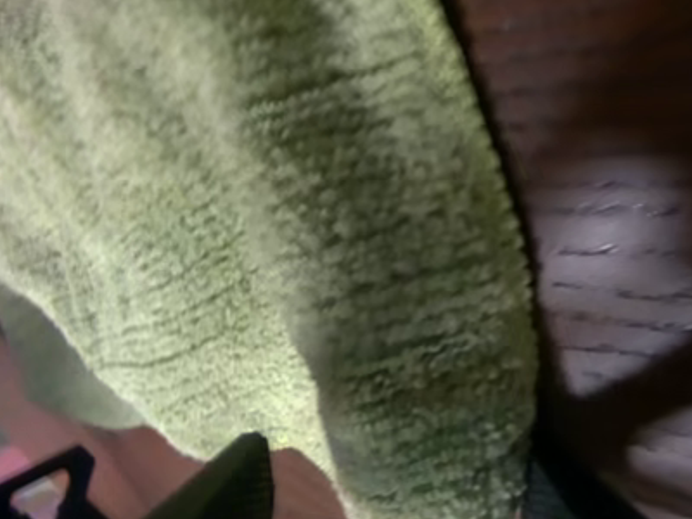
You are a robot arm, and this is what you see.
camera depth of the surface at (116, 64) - 9.9 cm
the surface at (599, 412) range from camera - 7.8 cm
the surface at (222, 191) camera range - 10.0 cm
